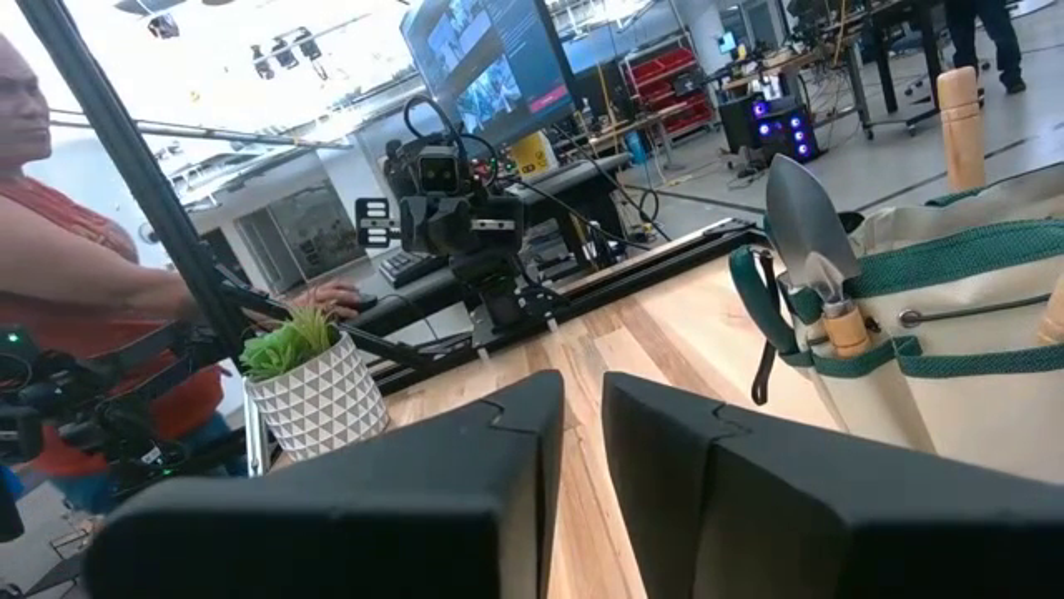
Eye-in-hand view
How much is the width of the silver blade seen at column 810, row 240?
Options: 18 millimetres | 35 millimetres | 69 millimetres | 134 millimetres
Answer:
35 millimetres
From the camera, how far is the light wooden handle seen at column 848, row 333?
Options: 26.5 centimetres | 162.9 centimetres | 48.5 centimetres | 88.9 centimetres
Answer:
26.5 centimetres
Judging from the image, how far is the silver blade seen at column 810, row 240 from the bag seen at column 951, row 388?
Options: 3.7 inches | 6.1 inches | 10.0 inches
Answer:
3.7 inches
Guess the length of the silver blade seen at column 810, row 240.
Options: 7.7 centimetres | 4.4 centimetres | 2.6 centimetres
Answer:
7.7 centimetres
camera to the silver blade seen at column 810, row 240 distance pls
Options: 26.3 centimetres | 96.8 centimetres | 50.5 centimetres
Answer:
26.3 centimetres
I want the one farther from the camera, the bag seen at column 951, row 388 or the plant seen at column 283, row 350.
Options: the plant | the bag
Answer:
the plant
